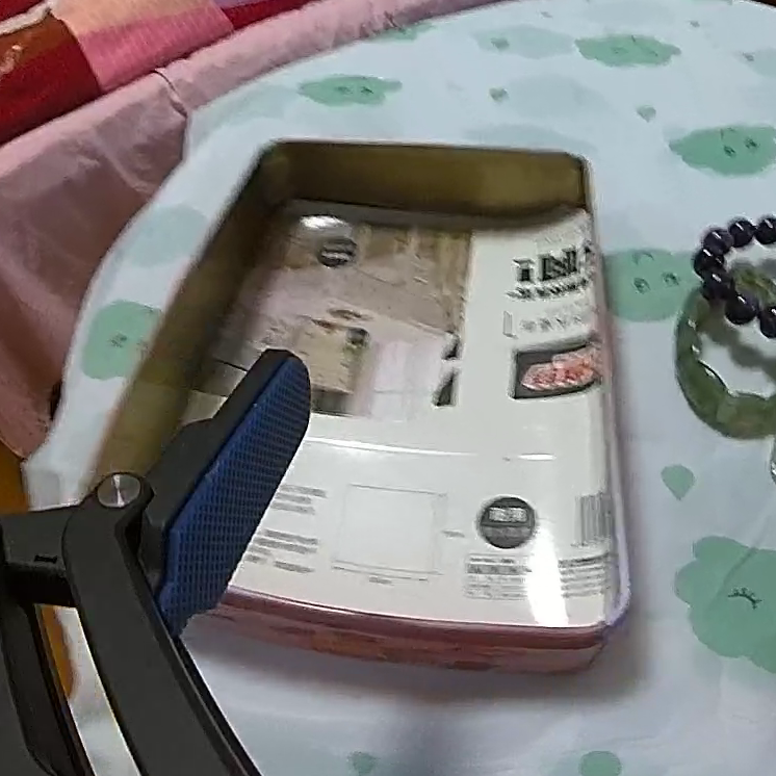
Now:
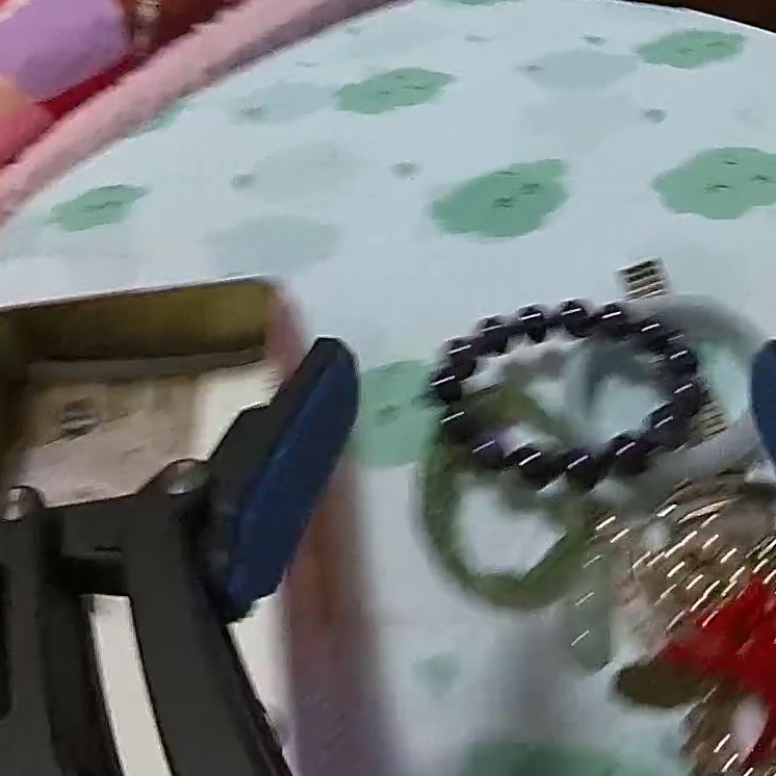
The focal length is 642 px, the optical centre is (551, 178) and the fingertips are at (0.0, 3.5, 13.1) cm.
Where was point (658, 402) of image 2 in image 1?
out of view
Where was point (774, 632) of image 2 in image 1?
out of view
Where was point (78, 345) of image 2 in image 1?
[340, 191]
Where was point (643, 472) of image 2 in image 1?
out of view
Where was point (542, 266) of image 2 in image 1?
[764, 200]
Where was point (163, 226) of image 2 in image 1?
[424, 114]
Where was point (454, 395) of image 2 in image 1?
[713, 265]
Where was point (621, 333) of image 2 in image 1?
out of view
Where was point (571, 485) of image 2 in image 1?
out of view
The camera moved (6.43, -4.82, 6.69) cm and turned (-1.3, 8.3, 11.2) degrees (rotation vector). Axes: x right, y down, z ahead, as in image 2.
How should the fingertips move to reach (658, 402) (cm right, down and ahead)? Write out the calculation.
In image 1: out of view, so can't triangulate
Estimated depth ≈ 21.0 cm
Right of the camera ≈ 3.7 cm
Down from the camera ≈ 7.8 cm
Offset = (right, down, depth) − fingertips = (3.7, 7.8, 21.0) − (0.0, 3.5, 13.1) = (3.7, 4.3, 7.9) cm
Would the fingertips close on that exact spot? no
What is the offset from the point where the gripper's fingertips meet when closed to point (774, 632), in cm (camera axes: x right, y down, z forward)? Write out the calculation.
In image 1: out of view, so can't triangulate
Estimated depth ≈ 12.0 cm
Right of the camera ≈ 5.4 cm
Down from the camera ≈ 11.1 cm
Offset = (right, down, depth) − fingertips = (5.4, 11.1, 12.0) − (0.0, 3.5, 13.1) = (5.4, 7.6, -1.1) cm
Would the fingertips close on that exact spot? no
